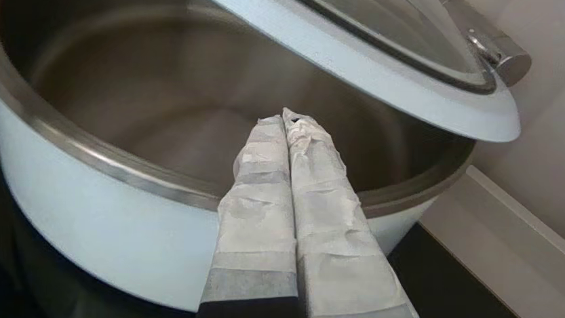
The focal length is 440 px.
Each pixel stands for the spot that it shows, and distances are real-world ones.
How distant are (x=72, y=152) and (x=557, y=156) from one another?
1.175ft

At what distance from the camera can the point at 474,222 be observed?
36.9 cm

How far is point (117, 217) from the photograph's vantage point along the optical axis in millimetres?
203

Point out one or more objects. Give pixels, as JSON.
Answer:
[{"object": "lid", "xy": [329, 39]}]

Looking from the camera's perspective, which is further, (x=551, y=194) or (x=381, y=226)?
(x=551, y=194)

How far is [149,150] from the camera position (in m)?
0.323

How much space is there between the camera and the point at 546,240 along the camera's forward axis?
0.339 meters

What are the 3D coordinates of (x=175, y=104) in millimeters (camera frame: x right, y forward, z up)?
(-91, 366, 46)

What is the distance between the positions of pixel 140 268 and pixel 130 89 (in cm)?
17.9

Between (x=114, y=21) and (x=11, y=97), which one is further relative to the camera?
(x=114, y=21)

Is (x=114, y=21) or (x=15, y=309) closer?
(x=15, y=309)

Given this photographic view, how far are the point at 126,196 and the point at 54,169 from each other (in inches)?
1.57

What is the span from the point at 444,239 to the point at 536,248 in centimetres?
6.5

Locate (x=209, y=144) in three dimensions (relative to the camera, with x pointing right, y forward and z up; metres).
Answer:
(-0.059, 0.349, 0.012)

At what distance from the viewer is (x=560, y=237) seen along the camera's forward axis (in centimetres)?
34.4

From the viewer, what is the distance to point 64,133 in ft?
0.585

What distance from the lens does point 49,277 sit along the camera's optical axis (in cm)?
25.4

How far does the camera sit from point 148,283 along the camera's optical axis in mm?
235
